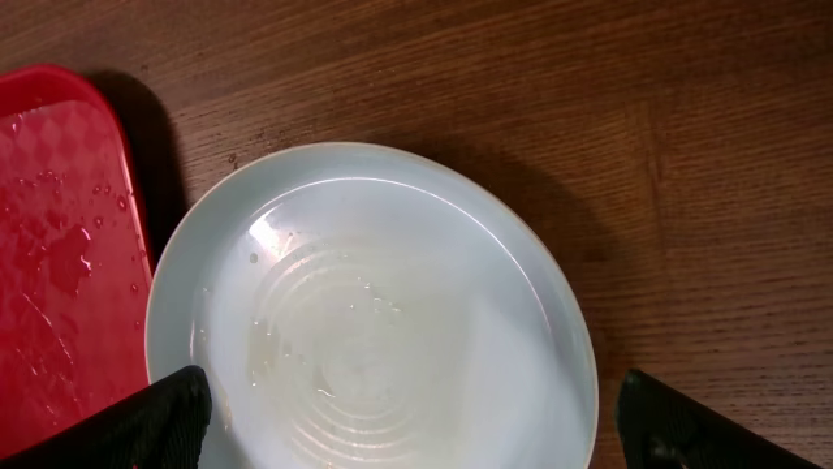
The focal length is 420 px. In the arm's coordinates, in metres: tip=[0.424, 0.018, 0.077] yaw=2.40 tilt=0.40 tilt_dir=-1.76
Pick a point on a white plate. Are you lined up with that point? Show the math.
White plate: at (362, 298)
Spot straight below the gripper: (454, 302)
Offset right in the picture ≈ -0.040 m
Offset up in the picture ≈ -0.001 m
Picture right, in the arm's axes = (cos(yaw), sin(yaw)) = (cos(2.40), sin(2.40)) = (-0.737, 0.675)
Picture up, in the arm's axes = (-sin(yaw), cos(yaw)) = (-0.675, -0.737)
Move = offset right × picture right + offset up × picture up = -0.040 × (-0.737, 0.675) + (-0.001) × (-0.675, -0.737) = (0.030, -0.026) m
Goal = tip + move = (0.424, 0.018) + (0.030, -0.026) = (0.454, -0.008) m
Length of the move = √(0.030² + (-0.026)²) = 0.040 m
Lined up (within 0.02 m)? 0.040 ≥ 0.02, so no
